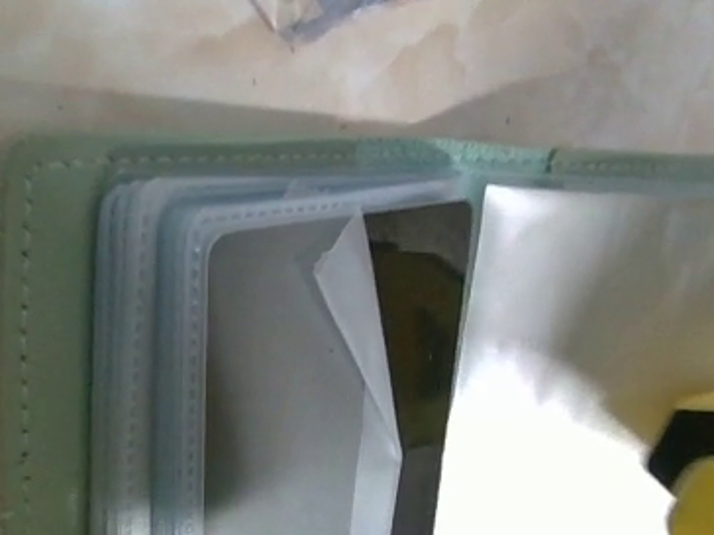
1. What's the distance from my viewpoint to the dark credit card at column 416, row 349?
120 mm.
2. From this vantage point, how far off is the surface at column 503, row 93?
156 mm.
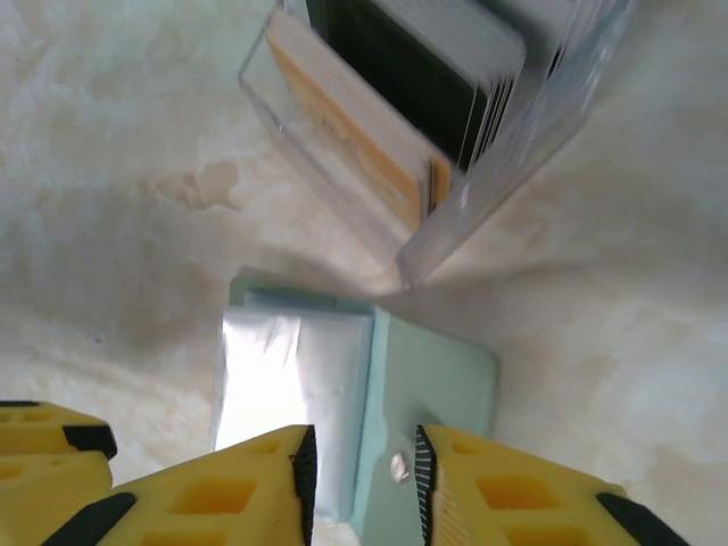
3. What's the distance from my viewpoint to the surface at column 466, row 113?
131 mm.
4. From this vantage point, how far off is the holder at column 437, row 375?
194 mm.
